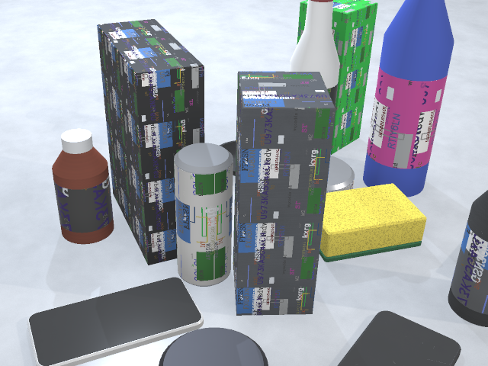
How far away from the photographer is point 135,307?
56.7cm

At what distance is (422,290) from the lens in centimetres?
61.1

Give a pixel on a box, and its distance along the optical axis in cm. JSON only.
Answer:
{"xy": [149, 125], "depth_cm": 55.3}

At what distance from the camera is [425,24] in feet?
2.151

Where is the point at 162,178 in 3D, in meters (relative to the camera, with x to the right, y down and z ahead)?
(-0.077, -0.005, 0.586)

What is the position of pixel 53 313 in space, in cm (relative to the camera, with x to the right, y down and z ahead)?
(-17.0, 11.6, 55.8)

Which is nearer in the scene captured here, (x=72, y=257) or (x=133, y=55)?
(x=133, y=55)

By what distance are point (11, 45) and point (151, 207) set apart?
0.737 meters

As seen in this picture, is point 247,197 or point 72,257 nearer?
point 247,197

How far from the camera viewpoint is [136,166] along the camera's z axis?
0.590 metres

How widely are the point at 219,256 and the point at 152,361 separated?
0.380 feet

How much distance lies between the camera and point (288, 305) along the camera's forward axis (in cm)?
56.9

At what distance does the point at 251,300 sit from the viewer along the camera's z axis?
563 millimetres

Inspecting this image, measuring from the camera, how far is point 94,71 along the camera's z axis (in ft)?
3.540

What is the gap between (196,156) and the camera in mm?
552

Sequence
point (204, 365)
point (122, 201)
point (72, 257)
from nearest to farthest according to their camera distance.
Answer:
1. point (204, 365)
2. point (72, 257)
3. point (122, 201)

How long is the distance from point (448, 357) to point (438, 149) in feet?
1.330

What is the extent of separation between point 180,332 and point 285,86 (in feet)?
0.762
